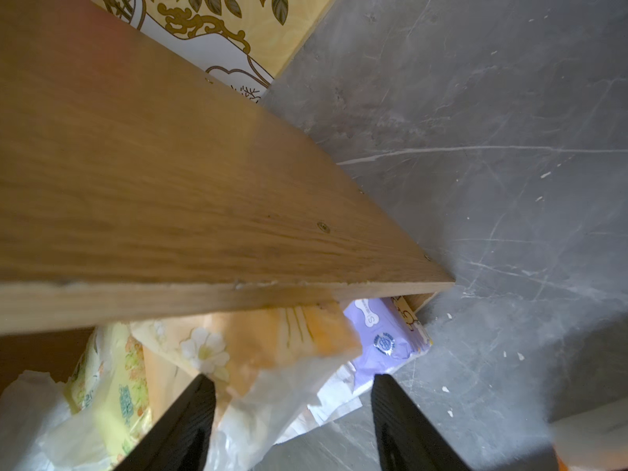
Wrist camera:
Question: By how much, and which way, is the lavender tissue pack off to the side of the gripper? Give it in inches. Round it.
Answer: 3 to the right

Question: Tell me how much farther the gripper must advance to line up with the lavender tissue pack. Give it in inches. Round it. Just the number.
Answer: 3

